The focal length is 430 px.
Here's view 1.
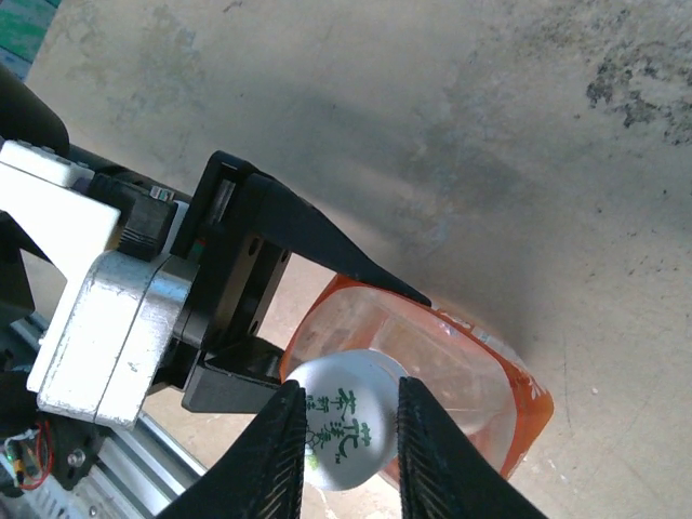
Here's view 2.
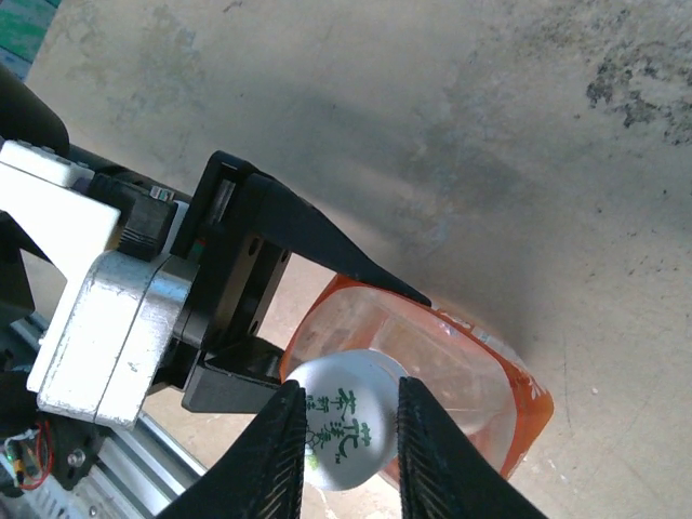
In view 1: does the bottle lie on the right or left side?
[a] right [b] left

a

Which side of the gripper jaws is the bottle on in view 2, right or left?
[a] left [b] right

b

